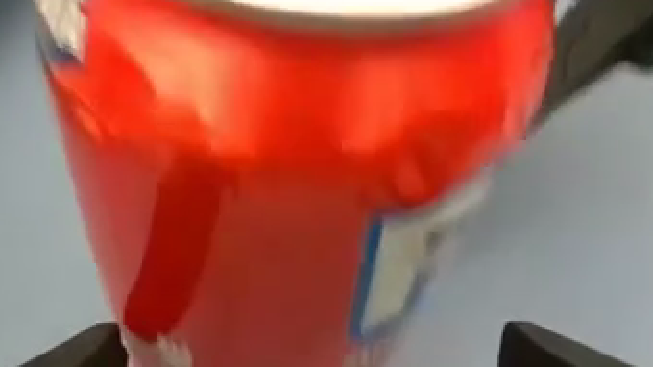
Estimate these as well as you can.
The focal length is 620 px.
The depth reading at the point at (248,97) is 2.6 inches.
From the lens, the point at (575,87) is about 6.4 inches away.
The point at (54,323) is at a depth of 6.1 inches.
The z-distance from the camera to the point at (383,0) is 2.6 inches.
